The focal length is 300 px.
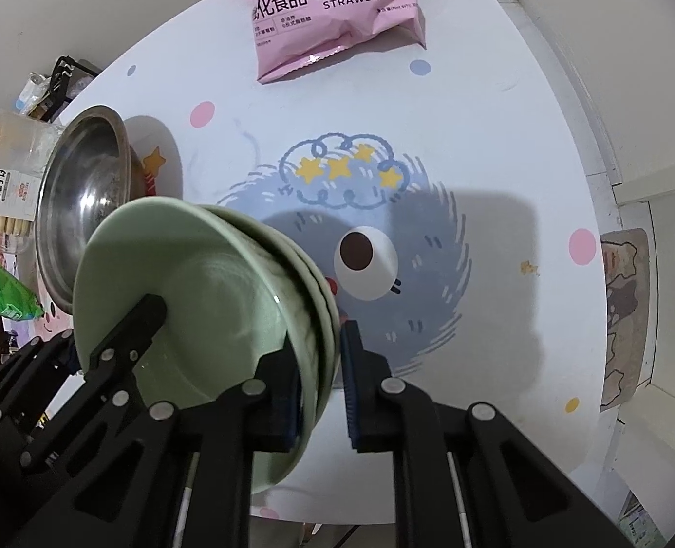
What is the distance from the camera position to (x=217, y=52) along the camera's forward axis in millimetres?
195

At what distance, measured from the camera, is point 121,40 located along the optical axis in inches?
21.81

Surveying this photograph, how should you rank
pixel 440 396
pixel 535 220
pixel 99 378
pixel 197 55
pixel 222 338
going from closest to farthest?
pixel 99 378, pixel 222 338, pixel 535 220, pixel 440 396, pixel 197 55

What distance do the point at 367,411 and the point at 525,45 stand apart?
260mm

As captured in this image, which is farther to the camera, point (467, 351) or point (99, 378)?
point (467, 351)

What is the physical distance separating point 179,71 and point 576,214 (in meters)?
0.350

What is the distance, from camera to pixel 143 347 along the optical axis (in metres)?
0.114

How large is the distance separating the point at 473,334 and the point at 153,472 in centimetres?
17.9

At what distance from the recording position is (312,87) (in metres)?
0.182

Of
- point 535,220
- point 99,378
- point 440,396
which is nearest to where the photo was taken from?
point 99,378

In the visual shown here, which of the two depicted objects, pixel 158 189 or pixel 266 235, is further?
pixel 158 189

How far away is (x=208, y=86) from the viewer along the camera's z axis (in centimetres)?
19.9

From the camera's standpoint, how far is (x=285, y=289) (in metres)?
0.083

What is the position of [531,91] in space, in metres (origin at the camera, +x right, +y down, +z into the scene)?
(0.141, -0.125, 0.150)

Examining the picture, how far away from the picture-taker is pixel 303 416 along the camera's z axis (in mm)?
81

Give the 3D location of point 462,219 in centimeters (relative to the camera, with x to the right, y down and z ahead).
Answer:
(7.7, -3.2, 17.0)

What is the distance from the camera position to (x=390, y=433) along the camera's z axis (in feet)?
0.224

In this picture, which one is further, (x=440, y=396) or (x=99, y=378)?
(x=440, y=396)

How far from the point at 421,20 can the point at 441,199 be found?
14.6 centimetres

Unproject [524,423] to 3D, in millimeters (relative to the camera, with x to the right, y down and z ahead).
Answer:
(138, 111, 168)

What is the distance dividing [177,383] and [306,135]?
174 millimetres

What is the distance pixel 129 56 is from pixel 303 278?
1.218ft

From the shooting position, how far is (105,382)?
0.081 m
